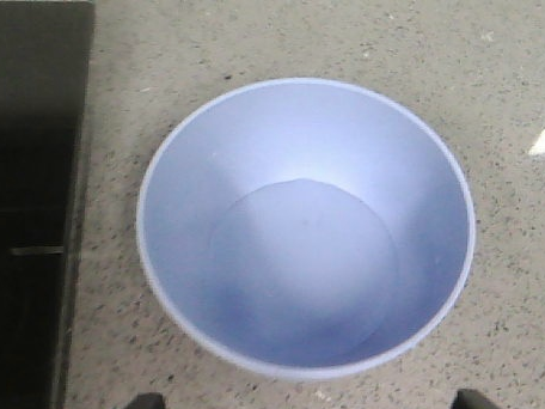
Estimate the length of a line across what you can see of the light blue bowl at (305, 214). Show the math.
Actual span ≈ 14.6 cm
Edges: (138, 228), (473, 228)
Apparent span = 473 − 138 = 335 px
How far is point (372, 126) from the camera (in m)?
0.30
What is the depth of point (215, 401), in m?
0.29
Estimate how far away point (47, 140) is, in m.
0.35
